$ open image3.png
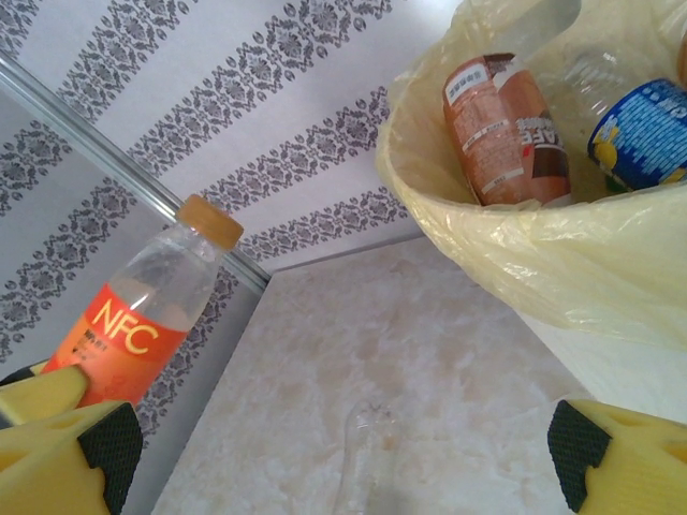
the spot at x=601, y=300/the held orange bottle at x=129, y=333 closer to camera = spot at x=601, y=300
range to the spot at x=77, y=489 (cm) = 7.3
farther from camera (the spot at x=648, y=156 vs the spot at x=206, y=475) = spot at x=206, y=475
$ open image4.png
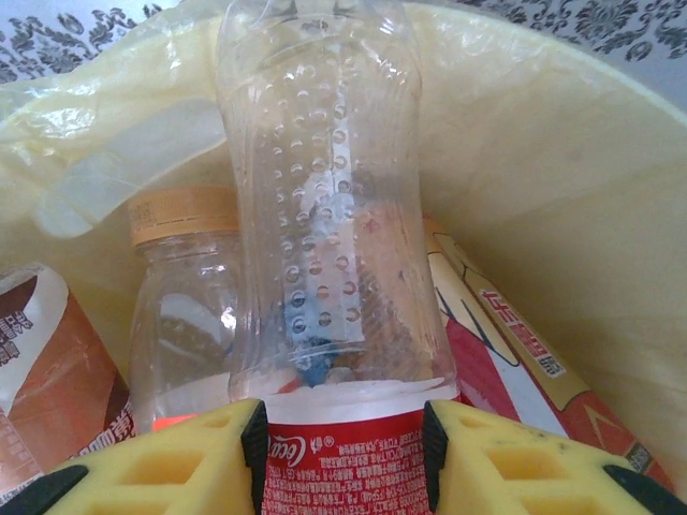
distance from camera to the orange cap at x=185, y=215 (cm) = 15.0
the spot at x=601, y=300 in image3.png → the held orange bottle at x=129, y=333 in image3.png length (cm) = 23.3
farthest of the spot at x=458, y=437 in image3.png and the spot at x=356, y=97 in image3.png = spot at x=356, y=97 in image3.png
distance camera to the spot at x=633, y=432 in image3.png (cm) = 7.4
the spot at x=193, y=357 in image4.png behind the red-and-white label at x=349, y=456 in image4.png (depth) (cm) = 4.2
